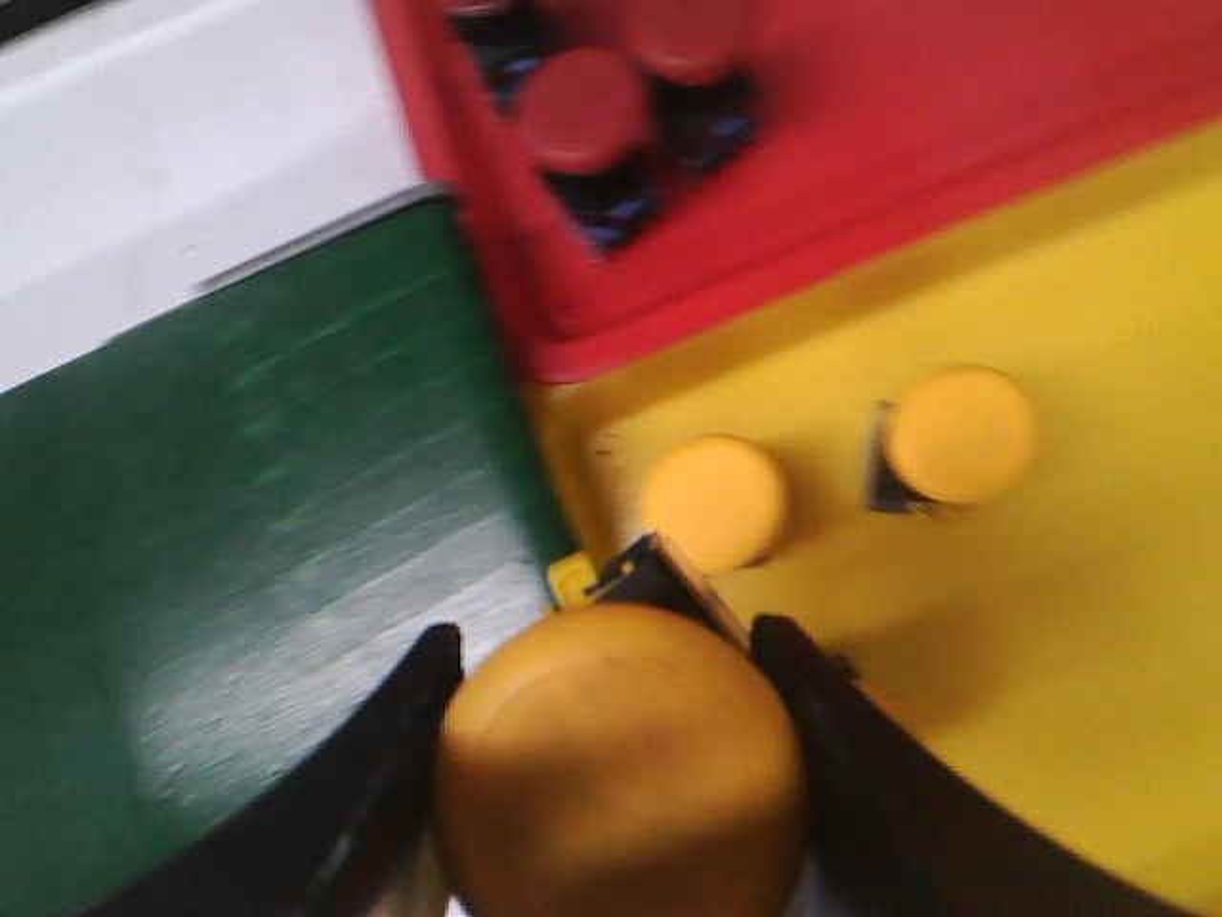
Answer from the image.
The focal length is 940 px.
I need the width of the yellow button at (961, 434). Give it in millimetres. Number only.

35

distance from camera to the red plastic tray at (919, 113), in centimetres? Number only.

33.6

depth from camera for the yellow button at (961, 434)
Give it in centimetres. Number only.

24.5

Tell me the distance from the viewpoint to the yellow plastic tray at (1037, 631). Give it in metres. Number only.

0.305

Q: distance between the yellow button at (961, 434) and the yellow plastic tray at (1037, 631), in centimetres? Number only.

9.8

